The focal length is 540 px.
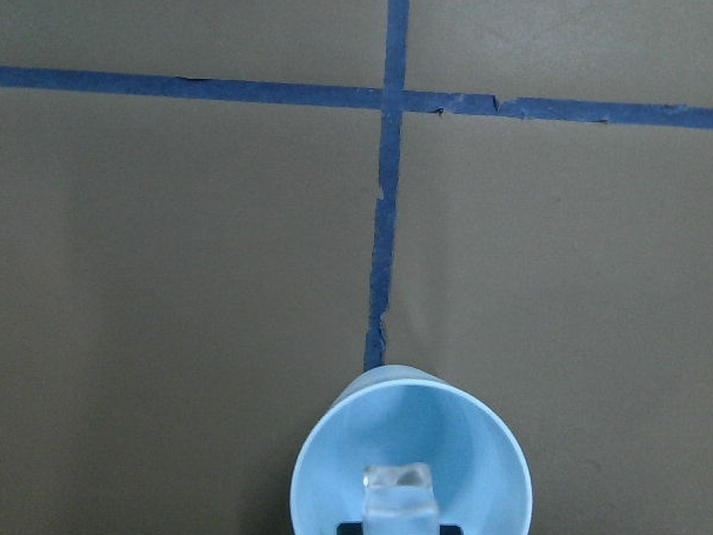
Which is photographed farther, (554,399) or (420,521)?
(554,399)

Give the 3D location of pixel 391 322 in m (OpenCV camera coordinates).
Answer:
(0.016, 0.026, 0.257)

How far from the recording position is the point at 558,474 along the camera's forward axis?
25.6 centimetres

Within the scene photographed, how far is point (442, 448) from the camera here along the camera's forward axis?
0.810 feet

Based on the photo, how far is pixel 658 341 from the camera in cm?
25.5

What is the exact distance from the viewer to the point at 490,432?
0.637 ft

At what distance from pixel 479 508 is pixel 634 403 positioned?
0.334ft

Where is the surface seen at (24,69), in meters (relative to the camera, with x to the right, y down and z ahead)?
(-0.160, -0.095, 0.259)

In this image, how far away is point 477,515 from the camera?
0.20 m

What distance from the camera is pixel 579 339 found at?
0.26 metres

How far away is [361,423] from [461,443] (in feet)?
0.15

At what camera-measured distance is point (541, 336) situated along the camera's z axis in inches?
10.07

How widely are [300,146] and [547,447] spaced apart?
18.3 centimetres

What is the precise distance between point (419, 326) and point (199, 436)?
0.384 feet

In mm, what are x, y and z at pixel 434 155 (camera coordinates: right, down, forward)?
(37, -53, 256)

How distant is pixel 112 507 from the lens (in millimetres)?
260

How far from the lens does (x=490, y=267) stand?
0.26 metres

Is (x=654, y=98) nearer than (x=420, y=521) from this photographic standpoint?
No

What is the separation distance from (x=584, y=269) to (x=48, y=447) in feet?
0.88

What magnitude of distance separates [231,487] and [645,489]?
19.5 centimetres

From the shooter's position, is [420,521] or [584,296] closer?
[420,521]
